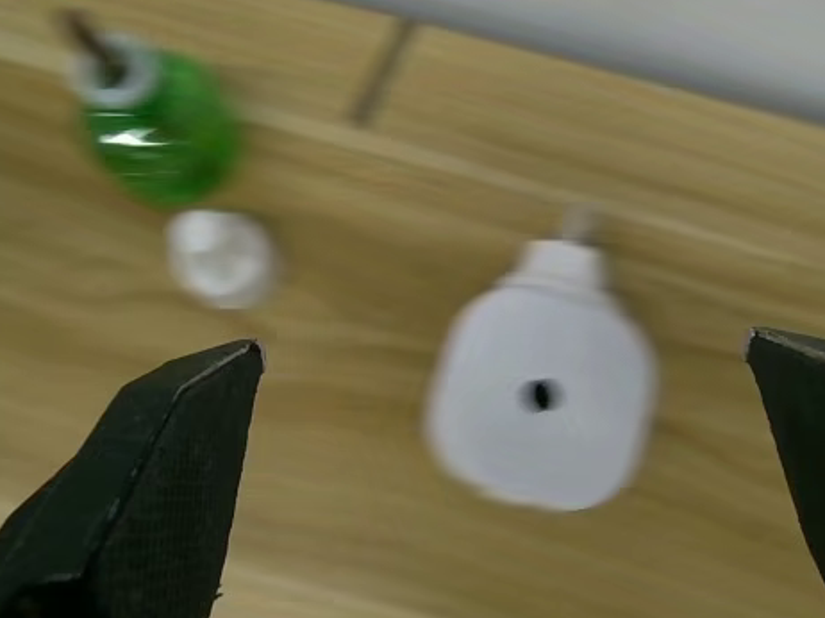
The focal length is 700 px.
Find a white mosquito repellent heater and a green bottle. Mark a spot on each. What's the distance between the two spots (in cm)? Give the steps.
White mosquito repellent heater: at (545, 381), depth ~ 19.5 cm
Green bottle: at (165, 134), depth ~ 20.3 cm
Gap across the image ~ 13.0 cm
Depth gap = 20.3 - 19.5 = 0.8 cm
Distance = sqrt(gap across the image**2 + depth gap**2) = sqrt(13.0**2 + 0.8**2) = 13.0 cm
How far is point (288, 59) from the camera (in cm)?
25.3
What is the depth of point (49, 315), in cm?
22.6
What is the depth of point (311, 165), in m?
0.242
